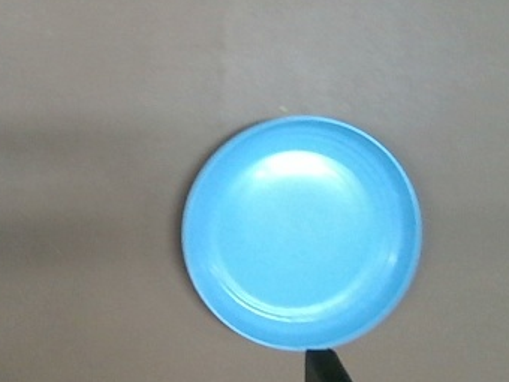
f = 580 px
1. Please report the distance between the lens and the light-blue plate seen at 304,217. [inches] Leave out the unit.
19.5
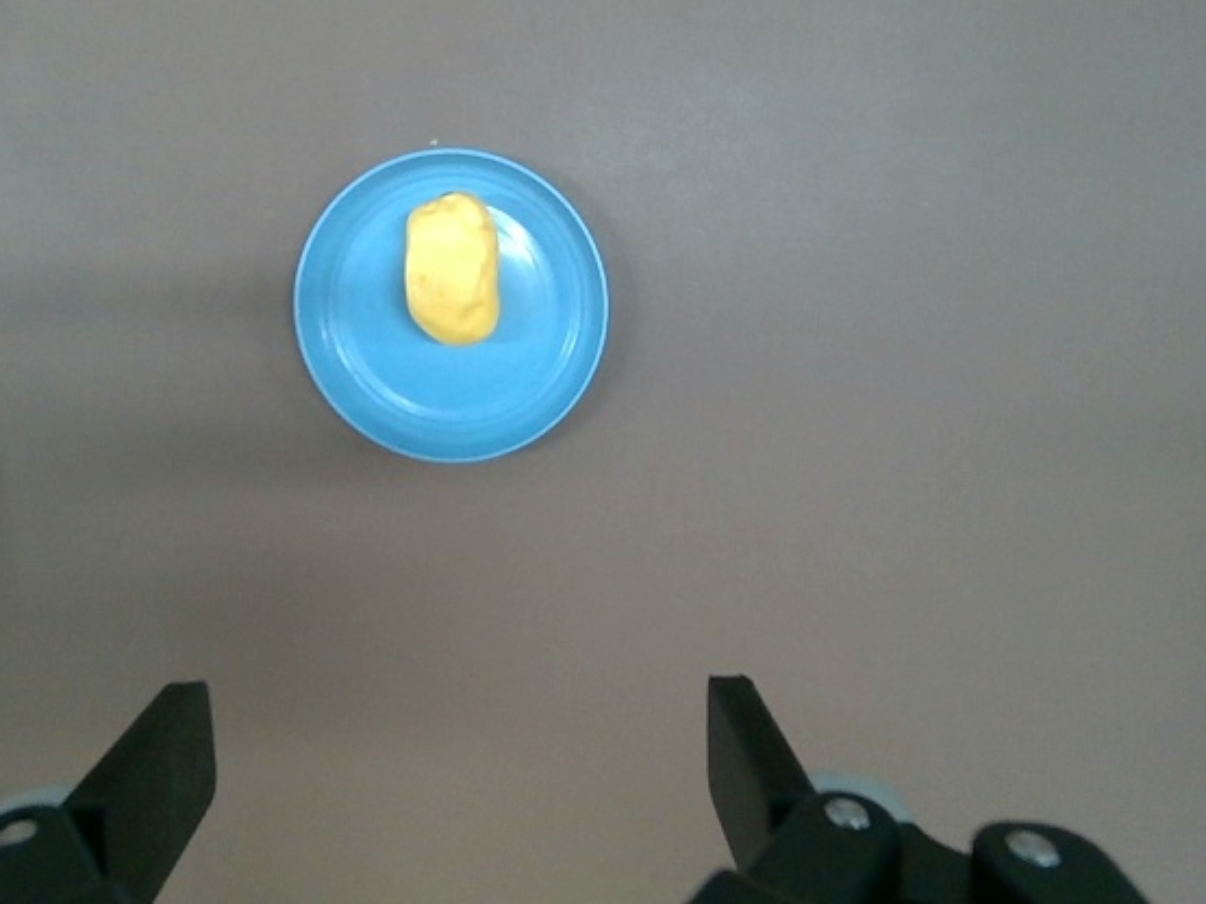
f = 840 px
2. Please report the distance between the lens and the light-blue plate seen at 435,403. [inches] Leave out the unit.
21.8
